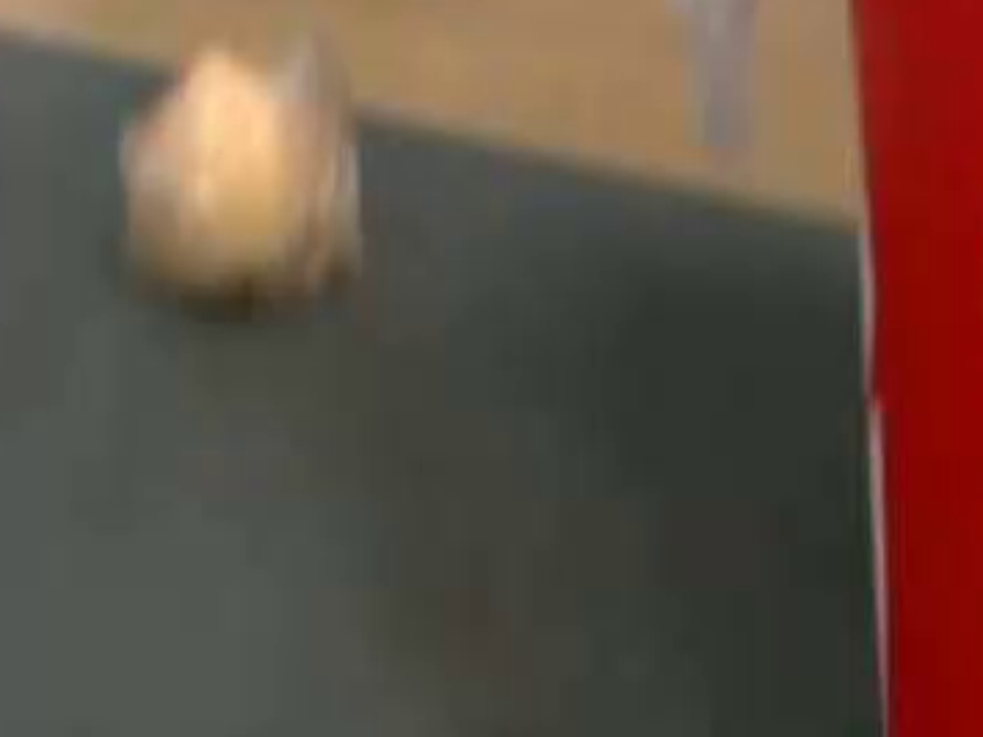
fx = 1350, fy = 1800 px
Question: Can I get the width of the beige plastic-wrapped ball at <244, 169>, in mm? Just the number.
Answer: 83

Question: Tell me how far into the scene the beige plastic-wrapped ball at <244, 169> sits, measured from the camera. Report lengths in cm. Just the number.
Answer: 47.1

